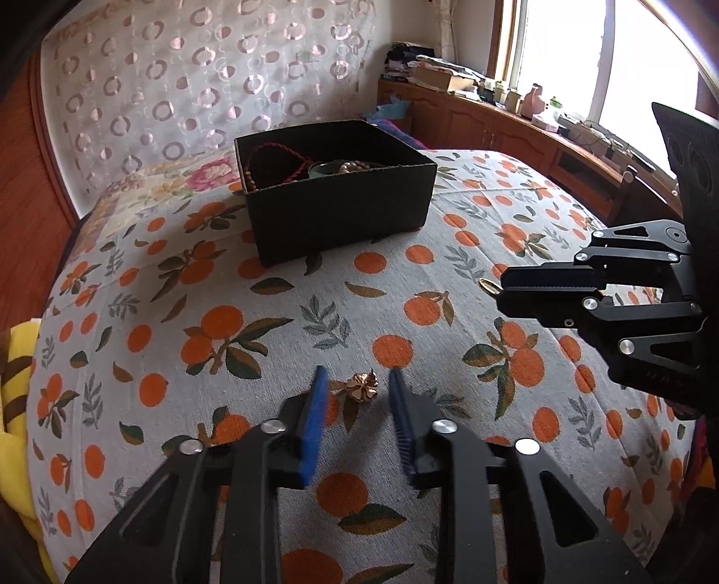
What is the true 3D distance from the black box located at (342, 211) to the surface at (281, 161)?
117 mm
Please determine whether the black box located at (342, 211) is closer to the camera than the cluttered wooden cabinet located at (494, 117).
yes
How far does the surface at (327, 255) lie from the point of view of this shot?
184 mm
Depth of the surface at (401, 152) from the viewer?
192 mm
camera-to-surface at (281, 161) minus camera-to-surface at (437, 477)?
162 mm
camera to the surface at (579, 351) distance pls
143 mm
Give an estimate of the distance between the surface at (437, 477) and the cluttered wooden cabinet located at (494, 117).
1586 mm
Say the depth of the surface at (498, 377).
132 mm
